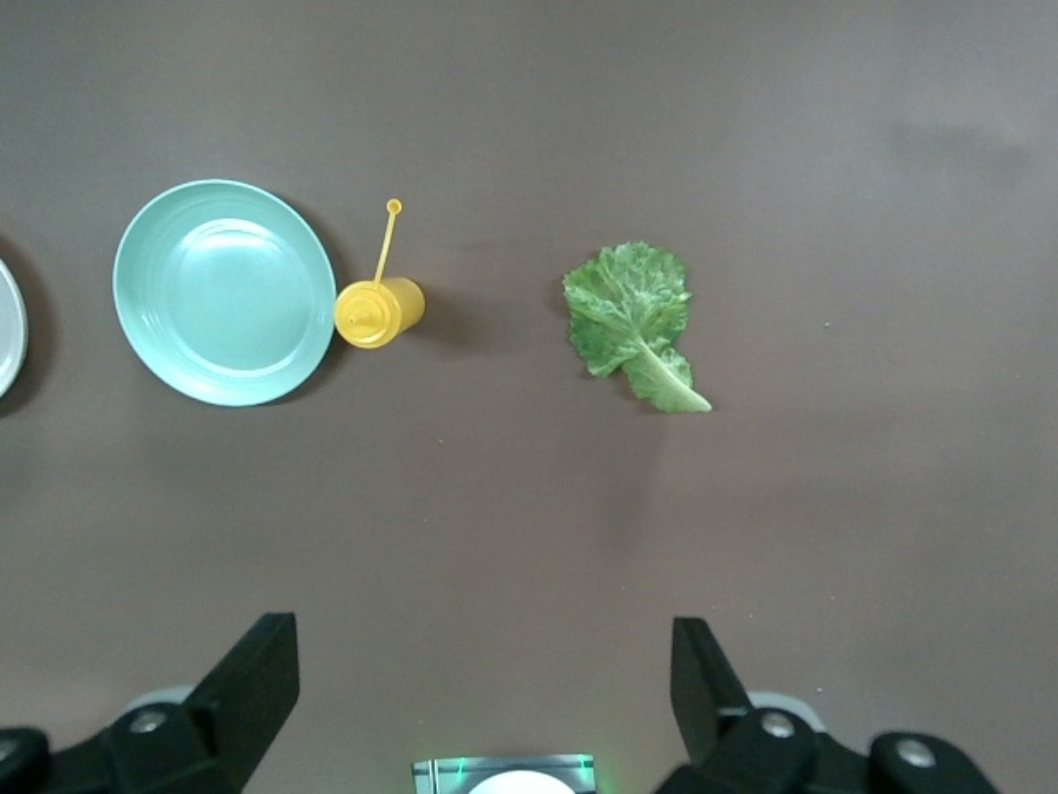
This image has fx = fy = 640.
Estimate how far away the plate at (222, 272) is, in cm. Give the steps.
Physical size: about 19.8 cm
Opposite edges: (223, 181), (223, 404)
Apparent size = 404 - 181 = 223 px
Distance from the camera = focal length * physical size / apparent size = 640 * 19.8 / 223 = 56.8 cm
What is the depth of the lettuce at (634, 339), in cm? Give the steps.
Physical size: about 14.1 cm
Opposite edges: (618, 247), (645, 400)
Apparent size = sqrt((645 - 618)^2 + (400 - 247)^2) = 155 px
Distance from the camera = focal length * physical size / apparent size = 640 * 14.1 / 155 = 58.2 cm
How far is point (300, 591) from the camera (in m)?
0.652
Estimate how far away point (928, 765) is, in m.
0.092
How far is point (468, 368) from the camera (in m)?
0.605
